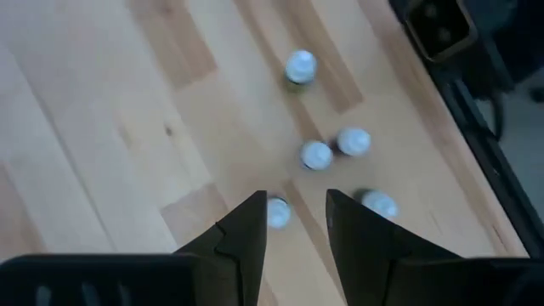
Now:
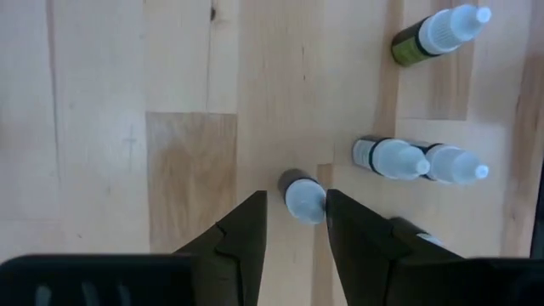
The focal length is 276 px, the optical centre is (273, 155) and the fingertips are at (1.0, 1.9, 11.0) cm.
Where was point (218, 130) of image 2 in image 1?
[208, 196]
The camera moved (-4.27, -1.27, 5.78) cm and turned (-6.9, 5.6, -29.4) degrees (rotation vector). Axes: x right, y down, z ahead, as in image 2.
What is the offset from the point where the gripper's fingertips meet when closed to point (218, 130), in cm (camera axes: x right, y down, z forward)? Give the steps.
In image 1: (208, 196)
Lens distortion: small
Corrected for the turn = (208, 196) rotated by (6.9, -5.6, 29.4) degrees = (176, 120)
Shift in x = 176 − 218 = -42 px
Pixels from centre = 176 − 273 = -97 px
Depth = (focal length × move right − pixels from centre × move ahead) / shift = (276 × (-4.27) − (-97) × 5.78) / (-42) = (-1178.52 − (-560.66)) / (-42) = -617.86 / (-42) = 14.7 cm
Right of the camera = (x − centre x) × depth / focal length = (218 − 273) × 14.7 / 276 = -2.9 cm
Down from the camera = (y − centre y) × depth / focal length = (130 − 155) × 14.7 / 276 = -1.3 cm
Offset = (right, down, depth) − fingertips = (-2.9, -1.3, 14.7) − (1.0, 1.9, 11.0) = (-3.9, -3.2, 3.7) cm
Would closing now pinch that exact spot? no
